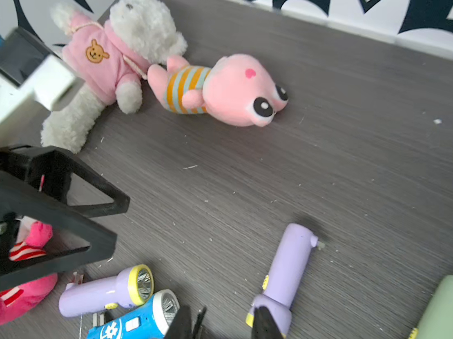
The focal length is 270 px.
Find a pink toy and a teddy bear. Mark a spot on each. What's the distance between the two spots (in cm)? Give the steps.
Pink toy: at (233, 91), depth ~ 36.9 cm
Teddy bear: at (110, 52), depth ~ 47.2 cm
Gap across the image ~ 22.6 cm
Depth gap = 47.2 - 36.9 = 10.3 cm
Total distance = sqrt(gap across the image**2 + depth gap**2) = sqrt(22.6**2 + 10.3**2) = 24.8 cm
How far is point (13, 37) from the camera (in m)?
0.18
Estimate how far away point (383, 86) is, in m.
0.42
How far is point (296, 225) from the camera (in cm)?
33.2
